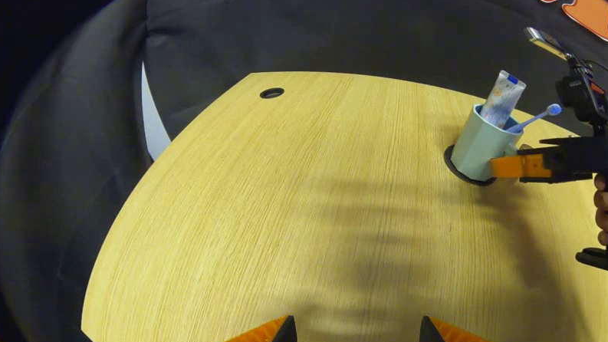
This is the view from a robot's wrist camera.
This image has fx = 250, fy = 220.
Of the spot at [523, 267] and the spot at [245, 164], the more distant from the viewpoint is the spot at [245, 164].
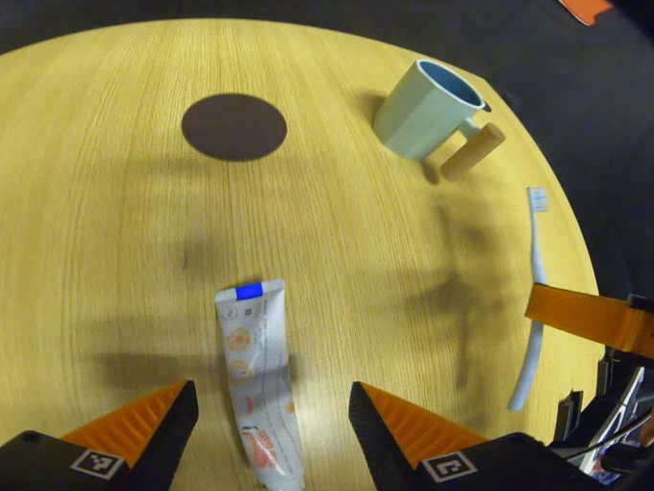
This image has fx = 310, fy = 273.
Of the spot at [41, 147] and the spot at [495, 381], the more distant from the viewpoint is the spot at [495, 381].
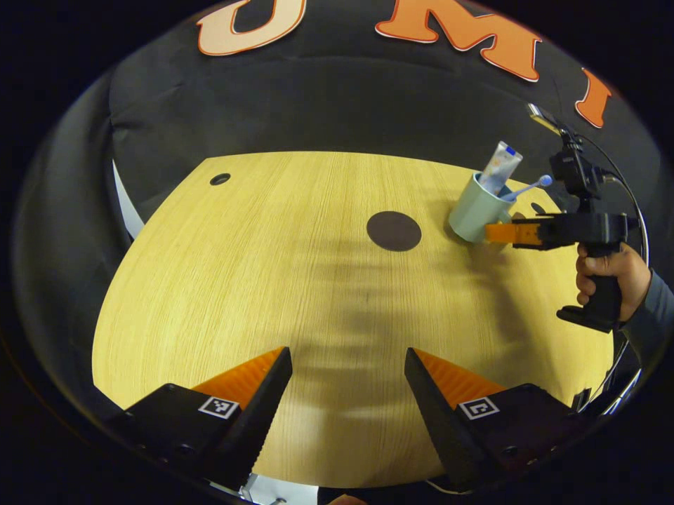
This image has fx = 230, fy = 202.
Of the spot at [300, 216] and the spot at [467, 389], the more distant from the viewpoint is the spot at [300, 216].
